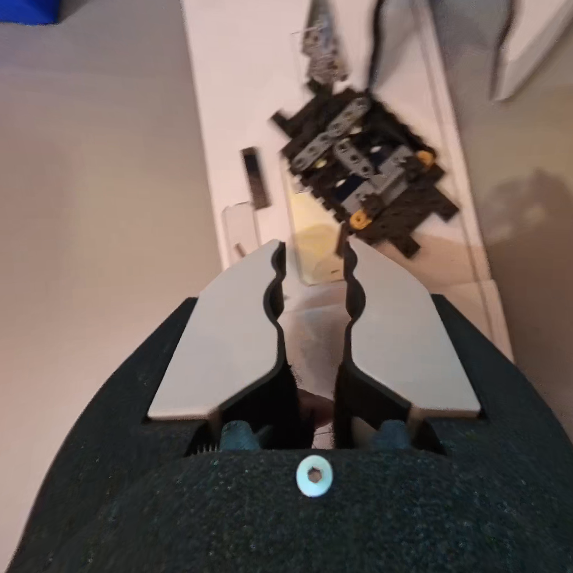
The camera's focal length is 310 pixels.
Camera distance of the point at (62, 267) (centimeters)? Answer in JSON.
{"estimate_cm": 18.2}

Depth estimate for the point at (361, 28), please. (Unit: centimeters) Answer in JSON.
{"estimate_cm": 11.5}

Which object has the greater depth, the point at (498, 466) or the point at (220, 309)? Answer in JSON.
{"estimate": "point at (220, 309)"}

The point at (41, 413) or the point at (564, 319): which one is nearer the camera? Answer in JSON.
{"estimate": "point at (564, 319)"}

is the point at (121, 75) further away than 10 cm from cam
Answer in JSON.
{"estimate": true}

